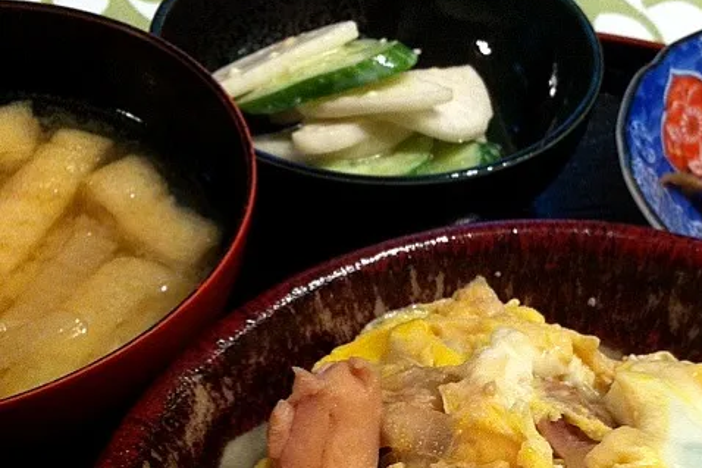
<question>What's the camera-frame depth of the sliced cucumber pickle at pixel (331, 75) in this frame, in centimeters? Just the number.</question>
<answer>36.5</answer>
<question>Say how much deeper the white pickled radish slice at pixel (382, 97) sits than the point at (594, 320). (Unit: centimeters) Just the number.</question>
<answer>6.1</answer>
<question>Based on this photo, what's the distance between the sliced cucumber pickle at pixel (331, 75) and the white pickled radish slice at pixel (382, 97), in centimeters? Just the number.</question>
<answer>1.3</answer>
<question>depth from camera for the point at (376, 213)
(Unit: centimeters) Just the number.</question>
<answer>34.0</answer>
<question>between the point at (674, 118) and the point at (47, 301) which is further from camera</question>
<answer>point at (674, 118)</answer>
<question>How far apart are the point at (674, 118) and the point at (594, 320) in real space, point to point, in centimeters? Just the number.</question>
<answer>10.9</answer>
